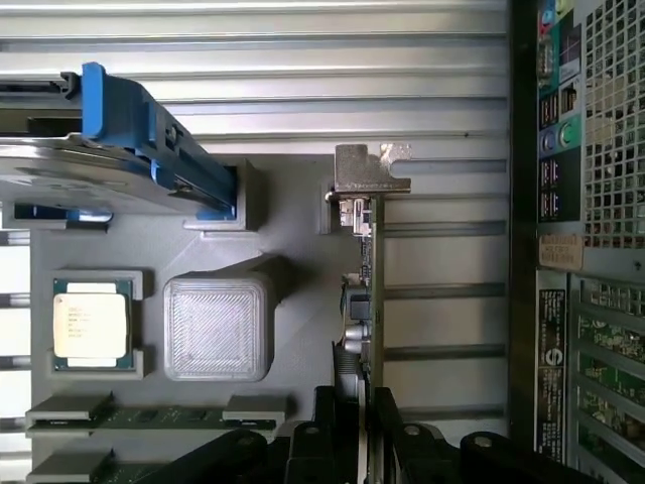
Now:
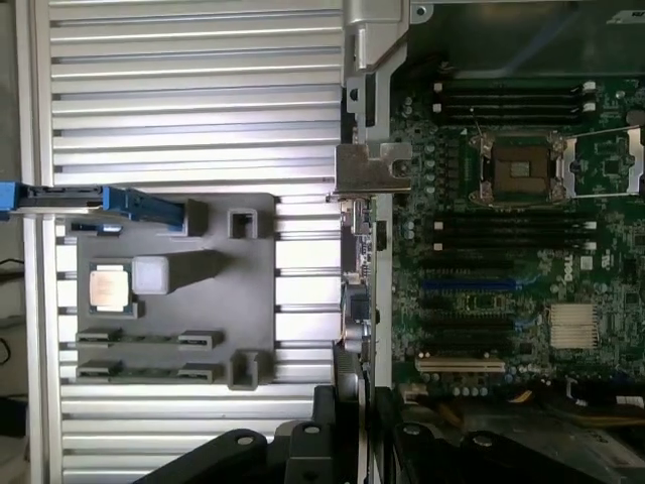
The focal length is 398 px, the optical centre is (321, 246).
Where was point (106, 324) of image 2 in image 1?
[84, 389]
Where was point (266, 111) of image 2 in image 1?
[369, 15]
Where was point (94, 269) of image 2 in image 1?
[61, 291]
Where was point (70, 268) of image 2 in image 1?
[18, 287]
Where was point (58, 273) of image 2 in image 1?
[1, 297]
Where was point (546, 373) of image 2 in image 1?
out of view
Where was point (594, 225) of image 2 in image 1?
out of view
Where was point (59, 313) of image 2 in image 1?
[3, 366]
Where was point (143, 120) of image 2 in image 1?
[151, 26]
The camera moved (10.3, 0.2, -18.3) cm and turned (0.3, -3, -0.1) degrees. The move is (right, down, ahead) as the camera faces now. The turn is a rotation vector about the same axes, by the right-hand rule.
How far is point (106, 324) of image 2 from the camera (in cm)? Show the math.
Match in image 1: (84, 389)
Lens distortion: small
Corrected for the turn = (84, 389) rotated by (-0.3, 3, 0.1) degrees = (111, 387)
Parallax in y = 387 - 324 = 63 px
Pixels from centre = 387 - 246 = 141 px
Depth = (focal length × move down - pixels from centre × move ahead) / parallax = (398 × 0.2 - 141 × (-18.3)) / 63 = (79.6 - (-2580.3)) / 63 = 2659.9 / 63 = 42.2 cm
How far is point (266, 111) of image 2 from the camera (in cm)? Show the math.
Match in image 1: (369, 15)
Lens distortion: small
Corrected for the turn = (369, 15) rotated by (-0.3, 3, 0.1) degrees = (391, 16)
Parallax in x = 391 - 266 = 125 px
Pixels from centre = 391 - 321 = 70 px
Depth = (focal length × move right - pixels from centre × move ahead) / parallax = (398 × 10.3 - 70 × (-18.3)) / 125 = (4099.4 - (-1281)) / 125 = 5380.4 / 125 = 43.0 cm
